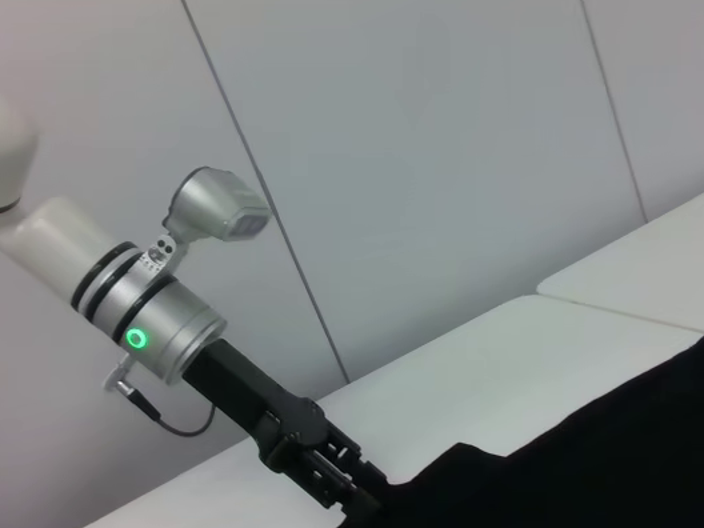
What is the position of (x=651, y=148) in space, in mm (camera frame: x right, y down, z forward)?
(330, -127, 897)

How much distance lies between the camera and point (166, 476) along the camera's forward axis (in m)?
0.818

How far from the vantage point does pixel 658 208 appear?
0.917 m

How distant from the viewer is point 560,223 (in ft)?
2.921

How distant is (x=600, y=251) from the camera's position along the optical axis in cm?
86.7

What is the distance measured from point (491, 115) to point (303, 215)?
222 millimetres

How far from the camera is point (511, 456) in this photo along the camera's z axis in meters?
0.547

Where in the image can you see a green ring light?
[135,339]

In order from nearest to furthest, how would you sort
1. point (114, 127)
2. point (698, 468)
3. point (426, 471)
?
point (698, 468) → point (426, 471) → point (114, 127)

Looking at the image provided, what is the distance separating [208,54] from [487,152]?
0.985 feet

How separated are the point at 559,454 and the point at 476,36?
46.1 centimetres

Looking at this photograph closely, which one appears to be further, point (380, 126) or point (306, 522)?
point (380, 126)

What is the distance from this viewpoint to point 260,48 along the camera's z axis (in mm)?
763

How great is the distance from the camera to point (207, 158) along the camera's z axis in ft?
2.526

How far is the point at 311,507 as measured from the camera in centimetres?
60.5

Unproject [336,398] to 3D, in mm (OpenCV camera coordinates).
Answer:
(-15, 132, 789)

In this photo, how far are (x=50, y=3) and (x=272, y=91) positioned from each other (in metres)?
0.203

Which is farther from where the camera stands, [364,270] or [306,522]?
[364,270]
